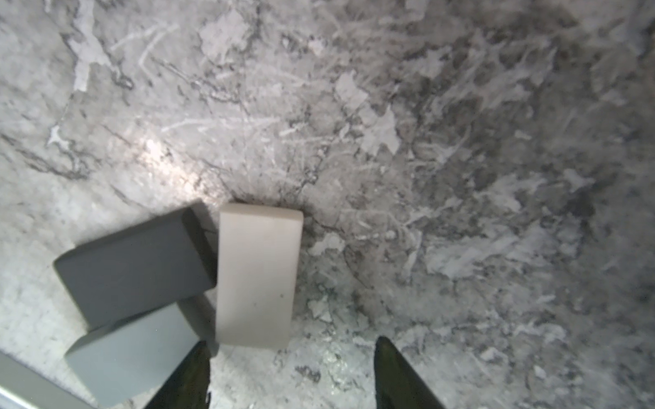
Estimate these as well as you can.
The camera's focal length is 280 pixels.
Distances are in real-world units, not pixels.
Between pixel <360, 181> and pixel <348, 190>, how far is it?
0.5 centimetres
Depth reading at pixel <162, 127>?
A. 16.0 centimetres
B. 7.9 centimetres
B.
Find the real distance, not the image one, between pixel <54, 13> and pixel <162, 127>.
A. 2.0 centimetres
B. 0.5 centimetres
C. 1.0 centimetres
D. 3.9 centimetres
D.
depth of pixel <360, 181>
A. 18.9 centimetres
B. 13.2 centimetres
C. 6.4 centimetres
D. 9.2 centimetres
D.
